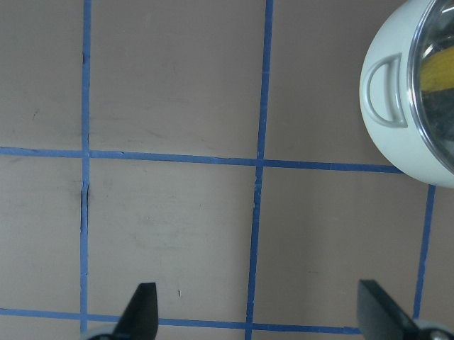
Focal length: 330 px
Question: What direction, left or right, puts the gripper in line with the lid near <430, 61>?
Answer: right

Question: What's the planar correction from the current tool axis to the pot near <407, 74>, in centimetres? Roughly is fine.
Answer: 15 cm to the right / 13 cm up

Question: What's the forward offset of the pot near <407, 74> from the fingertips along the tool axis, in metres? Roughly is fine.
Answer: 0.16 m

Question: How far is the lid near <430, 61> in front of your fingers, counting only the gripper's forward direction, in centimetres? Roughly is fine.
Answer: 22 cm

